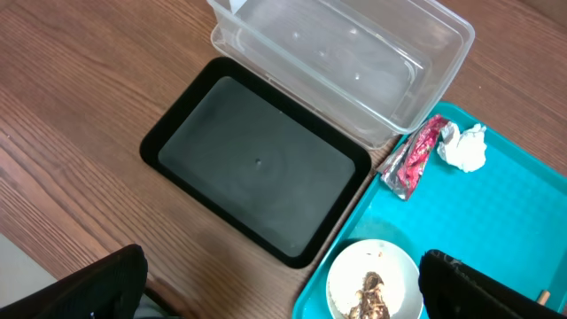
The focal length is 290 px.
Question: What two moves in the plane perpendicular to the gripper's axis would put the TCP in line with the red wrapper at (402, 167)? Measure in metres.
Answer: 0.17 metres to the right and 0.11 metres down

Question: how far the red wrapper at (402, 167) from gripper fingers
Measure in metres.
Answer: approximately 0.35 metres

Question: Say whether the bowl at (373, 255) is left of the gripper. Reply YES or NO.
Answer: NO

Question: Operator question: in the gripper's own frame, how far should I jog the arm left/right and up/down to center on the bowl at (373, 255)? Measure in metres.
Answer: 0.12 metres to the right and 0.21 metres down

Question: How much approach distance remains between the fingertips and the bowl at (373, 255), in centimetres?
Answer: approximately 22 centimetres

